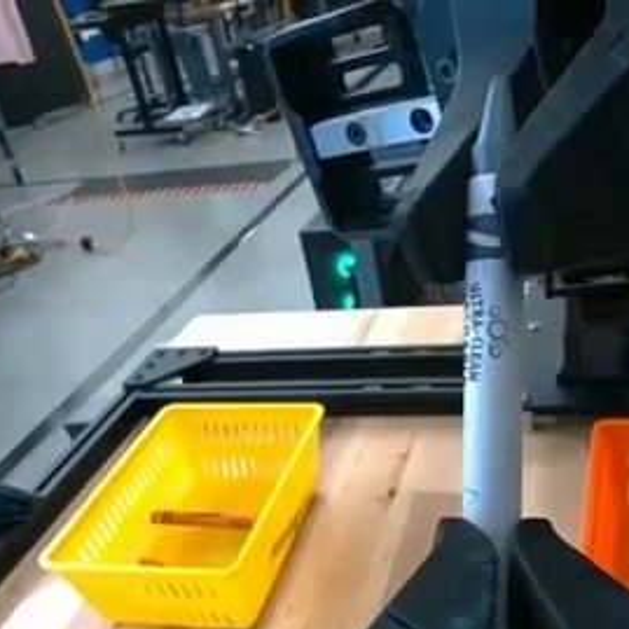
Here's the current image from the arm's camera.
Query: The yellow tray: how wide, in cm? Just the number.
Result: 12.3
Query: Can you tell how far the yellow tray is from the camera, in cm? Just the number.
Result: 50.8
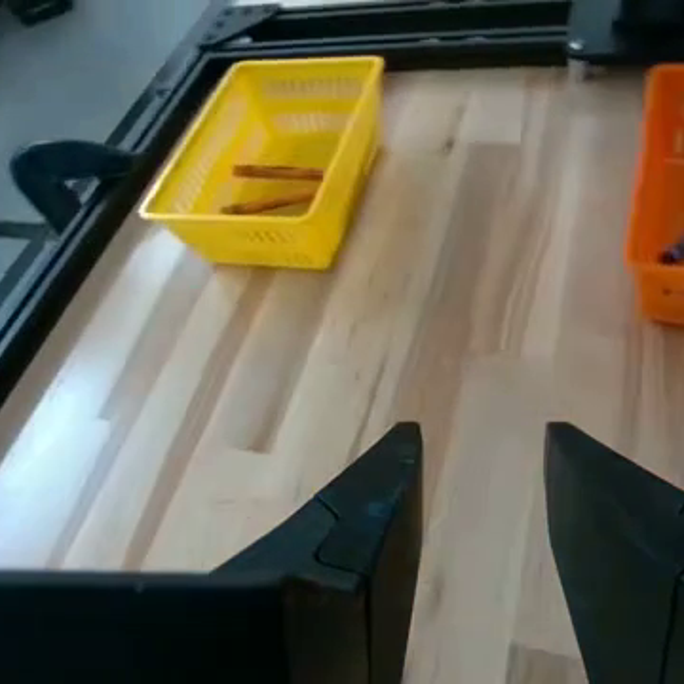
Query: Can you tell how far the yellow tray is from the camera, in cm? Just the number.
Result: 44.6
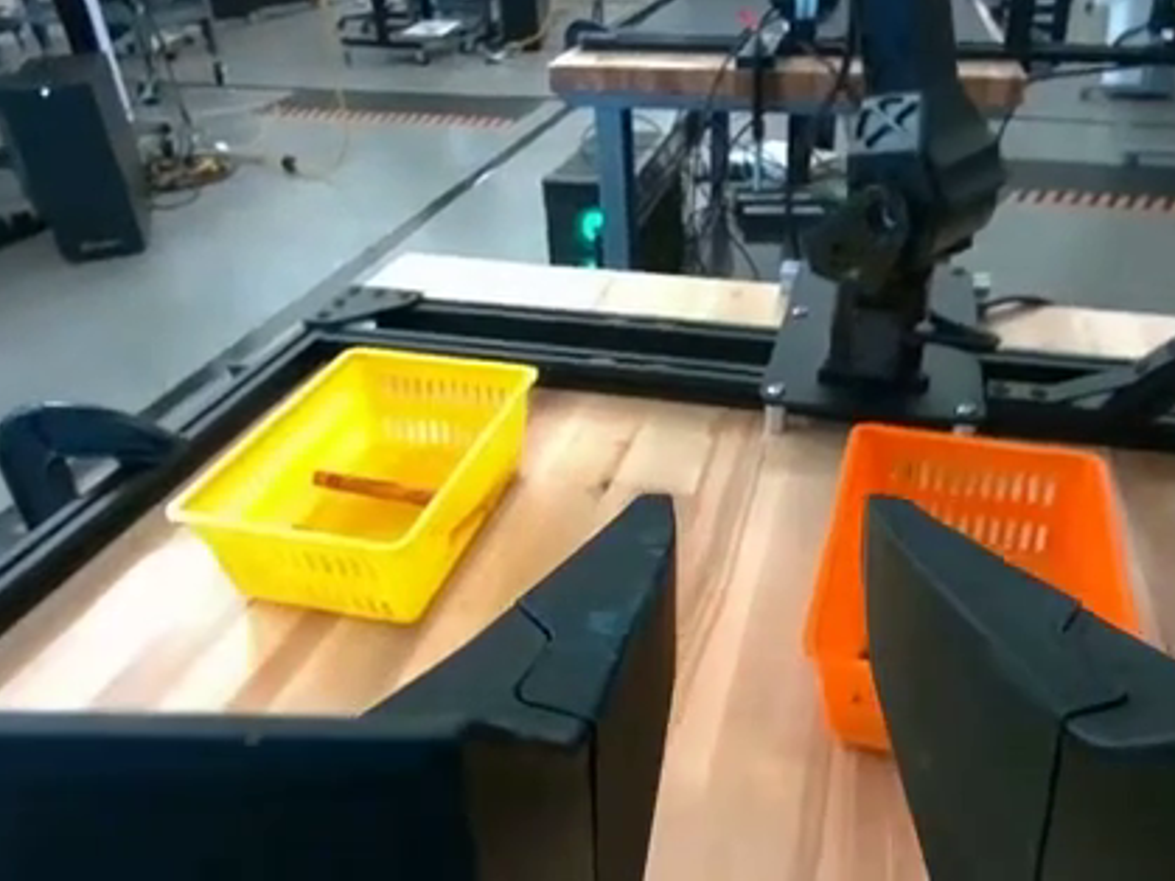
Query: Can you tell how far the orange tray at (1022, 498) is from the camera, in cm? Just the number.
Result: 42.0
